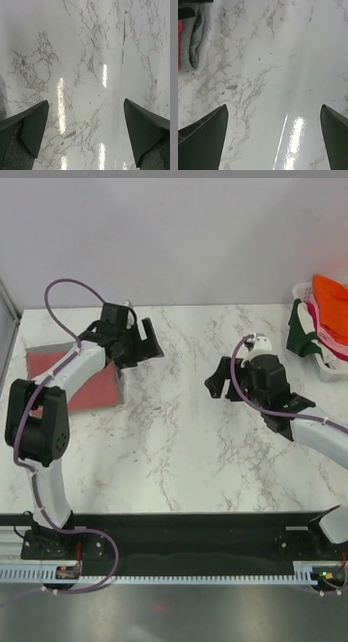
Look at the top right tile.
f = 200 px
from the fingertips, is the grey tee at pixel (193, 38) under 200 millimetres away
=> No
